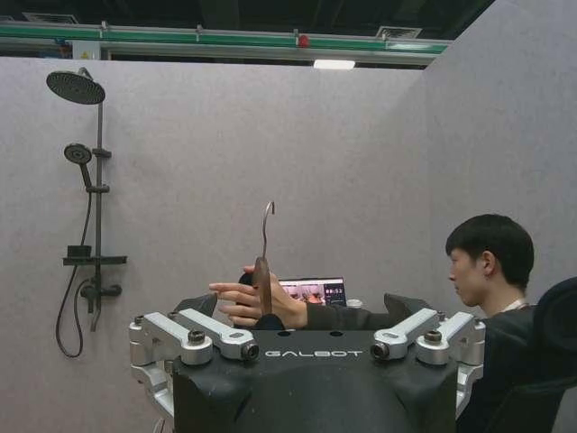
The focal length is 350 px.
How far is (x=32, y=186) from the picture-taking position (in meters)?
1.799

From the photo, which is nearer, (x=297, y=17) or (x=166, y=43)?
(x=166, y=43)

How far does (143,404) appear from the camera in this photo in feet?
5.810

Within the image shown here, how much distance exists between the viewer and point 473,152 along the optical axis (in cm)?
160.9

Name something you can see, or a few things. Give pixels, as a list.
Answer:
- hanger (264, 262)

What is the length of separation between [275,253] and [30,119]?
145.4cm

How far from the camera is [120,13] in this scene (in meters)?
4.273

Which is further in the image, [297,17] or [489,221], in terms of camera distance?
[297,17]

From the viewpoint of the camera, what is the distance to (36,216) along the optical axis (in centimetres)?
179.3

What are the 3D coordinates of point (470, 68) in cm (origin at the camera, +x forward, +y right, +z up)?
(162.0, 85.8, 69.3)

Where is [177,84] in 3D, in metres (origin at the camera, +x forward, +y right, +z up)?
(1.903, -0.582, 0.723)

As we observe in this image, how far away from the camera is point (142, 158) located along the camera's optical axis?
6.118 feet

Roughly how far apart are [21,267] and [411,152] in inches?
85.37

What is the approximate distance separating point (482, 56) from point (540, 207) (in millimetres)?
733

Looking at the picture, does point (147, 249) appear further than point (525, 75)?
Yes

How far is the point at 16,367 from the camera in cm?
174.3

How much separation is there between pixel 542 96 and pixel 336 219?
3.429ft

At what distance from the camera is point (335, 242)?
1.944 metres
